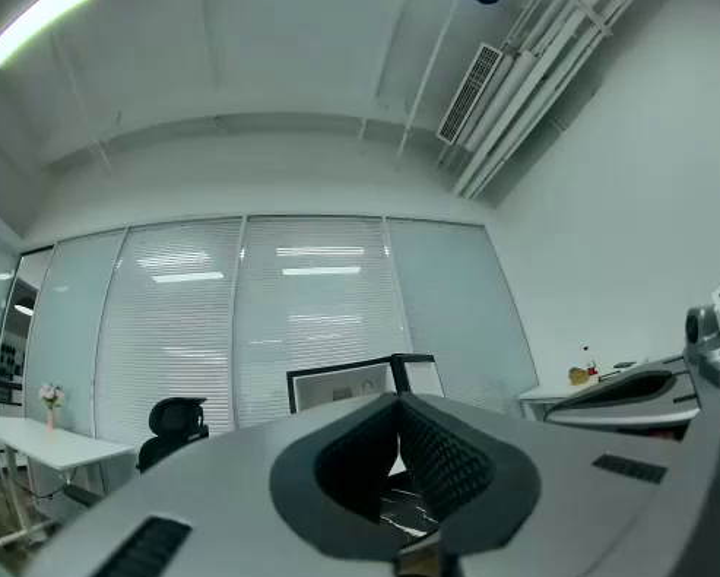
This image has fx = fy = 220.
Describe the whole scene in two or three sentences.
This is a wide-angle view of a white-walled office with a row of glass partition panels, some with blinds behind them. A white table with a vase of flowers and a black office chair are on the left, while another white table with a few small items is on the right. Grey and black parts of the device fill the foreground, and pipes and a vent run along the ceiling.
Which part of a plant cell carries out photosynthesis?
The chloroplast
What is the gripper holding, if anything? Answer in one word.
Nothing
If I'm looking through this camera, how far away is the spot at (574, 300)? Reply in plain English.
I'd say 3.9 feet.
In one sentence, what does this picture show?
It shows a fisheye view from a gripper-mounted camera of an office with glass partitions, white tables and a black chair.
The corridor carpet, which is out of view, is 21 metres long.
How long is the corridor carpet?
The corridor carpet is 21 metres long.
